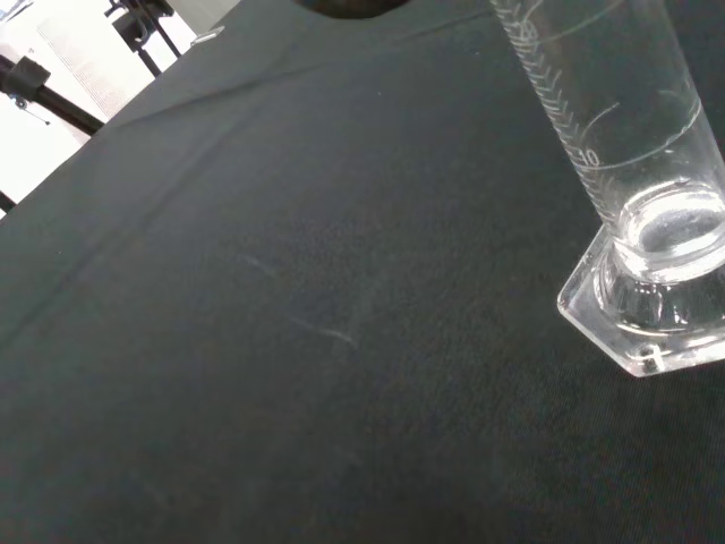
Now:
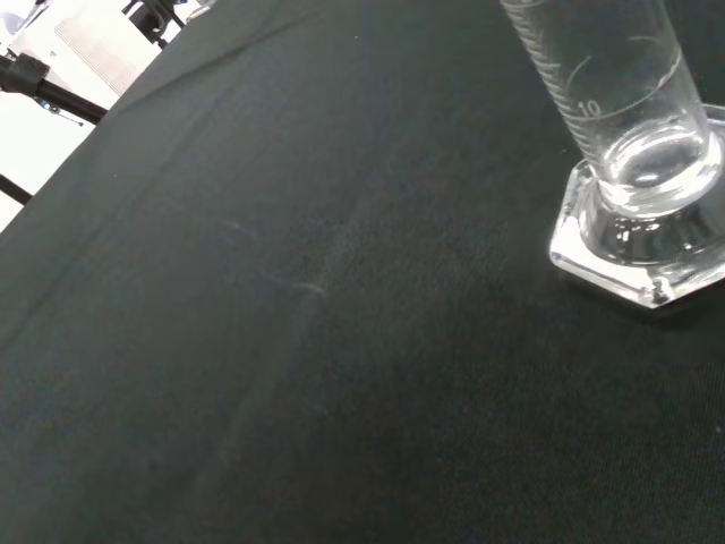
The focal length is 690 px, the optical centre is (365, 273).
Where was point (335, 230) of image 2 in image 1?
[363, 281]
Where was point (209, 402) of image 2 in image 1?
[231, 439]
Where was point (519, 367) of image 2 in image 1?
[559, 441]
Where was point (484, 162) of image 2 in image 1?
[516, 235]
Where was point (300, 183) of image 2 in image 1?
[324, 228]
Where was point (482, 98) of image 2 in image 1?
[512, 172]
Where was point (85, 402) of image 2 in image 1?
[90, 425]
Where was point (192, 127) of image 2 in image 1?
[202, 155]
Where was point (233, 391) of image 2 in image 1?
[258, 431]
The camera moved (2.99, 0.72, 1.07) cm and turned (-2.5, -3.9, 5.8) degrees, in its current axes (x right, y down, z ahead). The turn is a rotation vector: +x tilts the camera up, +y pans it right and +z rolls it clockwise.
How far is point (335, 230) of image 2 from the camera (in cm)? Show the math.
In image 1: (363, 281)
Lens distortion: small
With the camera's turn undone = (363, 281) rotated by (2.5, 3.9, -5.8) degrees = (409, 249)
Disparity in x = 409 − 335 = 74 px
Pixels from centre = 409 − 365 = 44 px
Depth = (focal length × move right − pixels from centre × move ahead) / disparity = (690 × 2.99 − 44 × 1.07) / 74 = (2063.1 − 47.08) / 74 = 2016.02 / 74 = 27.2 cm
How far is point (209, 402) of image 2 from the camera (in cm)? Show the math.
In image 1: (231, 439)
Lens distortion: small
With the camera's turn undone = (231, 439) rotated by (2.5, 3.9, -5.8) degrees = (296, 416)
Disparity in x = 296 − 209 = 87 px
Pixels from centre = 296 − 365 = -69 px
Depth = (focal length × move right − pixels from centre × move ahead) / disparity = (690 × 2.99 − (-69) × 1.07) / 87 = (2063.1 − (-73.83)) / 87 = 2136.93 / 87 = 24.6 cm
